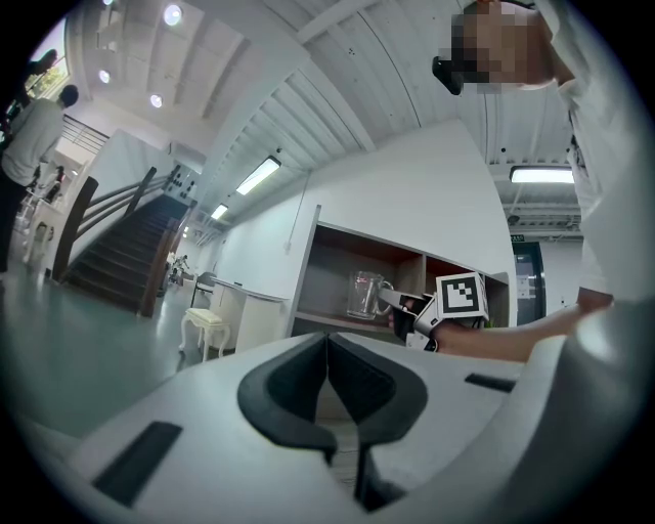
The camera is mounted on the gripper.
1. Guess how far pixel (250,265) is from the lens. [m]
Estimated at 2.300 m.
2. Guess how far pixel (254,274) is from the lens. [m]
Estimated at 2.115 m.
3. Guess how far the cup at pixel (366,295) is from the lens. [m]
Estimated at 0.330 m.
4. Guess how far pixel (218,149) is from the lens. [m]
Estimated at 1.681 m.
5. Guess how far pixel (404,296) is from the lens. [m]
Estimated at 0.255 m.
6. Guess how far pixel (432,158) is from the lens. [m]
Estimated at 1.017 m.
